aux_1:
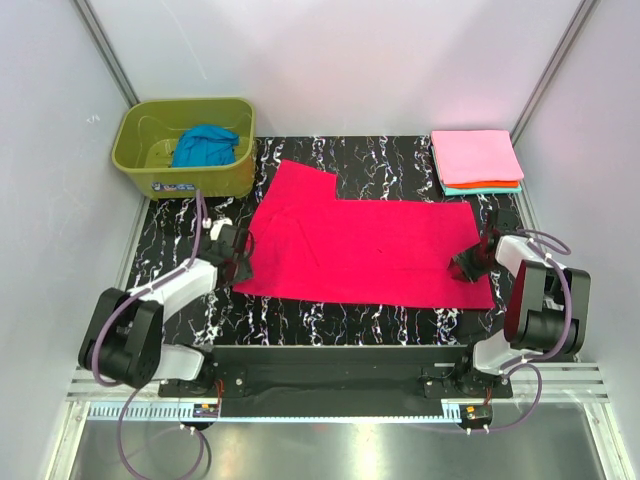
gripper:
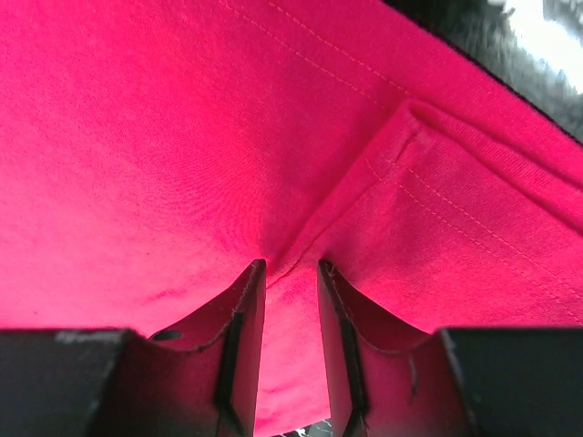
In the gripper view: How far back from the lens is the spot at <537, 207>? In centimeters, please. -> 10.4
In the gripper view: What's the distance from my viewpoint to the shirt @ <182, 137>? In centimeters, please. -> 12.7
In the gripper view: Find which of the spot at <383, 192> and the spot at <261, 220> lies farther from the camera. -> spot at <261, 220>
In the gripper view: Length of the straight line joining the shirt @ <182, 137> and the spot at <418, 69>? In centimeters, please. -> 8.1
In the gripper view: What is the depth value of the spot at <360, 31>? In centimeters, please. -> 9.0
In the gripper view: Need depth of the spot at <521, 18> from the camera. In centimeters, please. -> 7.6
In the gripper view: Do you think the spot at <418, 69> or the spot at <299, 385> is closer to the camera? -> spot at <418, 69>
